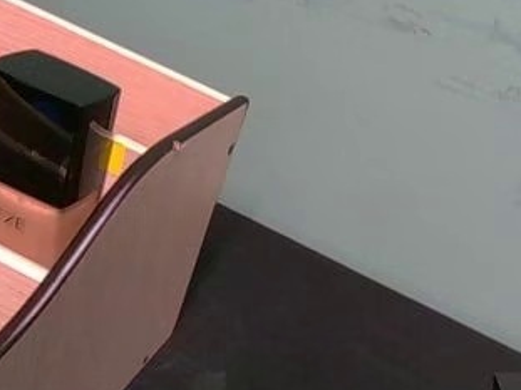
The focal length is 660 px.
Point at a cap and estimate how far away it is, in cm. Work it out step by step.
Pixel: (44, 123)
Edges: (32, 197), (57, 58)
Apparent size = sqrt((57 - 32)^2 + (197 - 58)^2) = 141 px
Real size: about 4.8 cm
Depth = focal length * real size / apparent size = 660 * 4.8 / 141 = 22.5 cm
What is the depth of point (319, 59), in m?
0.450
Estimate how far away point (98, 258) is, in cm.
20.5
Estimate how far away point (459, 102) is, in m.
0.438
